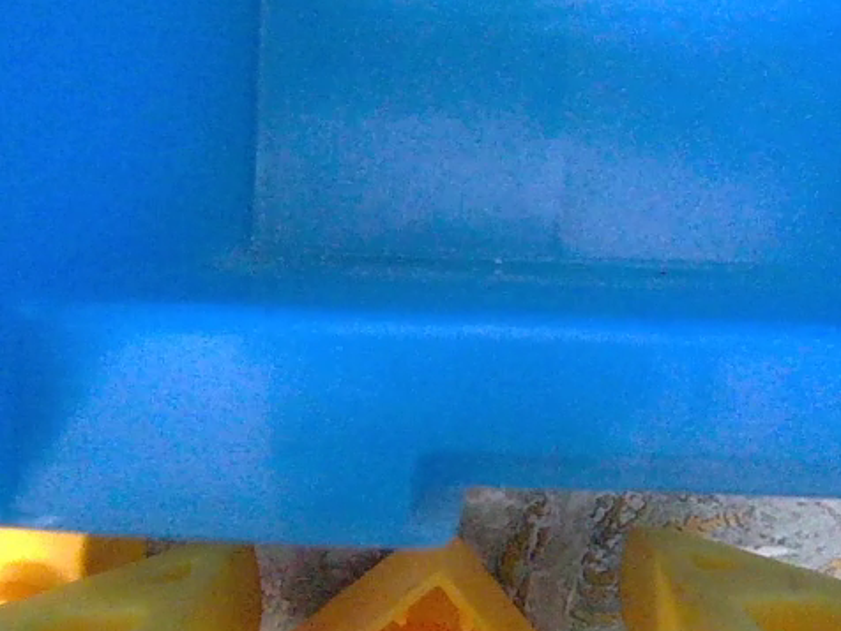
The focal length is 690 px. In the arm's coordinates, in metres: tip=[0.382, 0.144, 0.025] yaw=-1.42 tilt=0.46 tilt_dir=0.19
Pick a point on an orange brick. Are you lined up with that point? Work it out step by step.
Orange brick: pixel (403, 614)
Where the gripper would land: (441, 566)
Gap right in the picture: about -0.005 m
Gap up in the picture: about -0.003 m
Picture right, in the arm's axes = (cos(yaw), sin(yaw)) = (cos(-1.42), sin(-1.42)) = (0.150, -0.989)
Picture up, in the arm's axes = (-sin(yaw), cos(yaw)) = (0.989, 0.150)
Move = gap right * picture right + gap up * picture up = -0.005 * (0.150, -0.989) + (-0.003) * (0.989, 0.150) = (-0.004, 0.004) m
Target = tip + move = (0.382, 0.144) + (-0.004, 0.004) = (0.378, 0.148) m
Length of the move = sqrt((-0.004)^2 + 0.004^2) = 0.006 m
Lined up (within 0.02 m)? 0.006 < 0.02, so yes
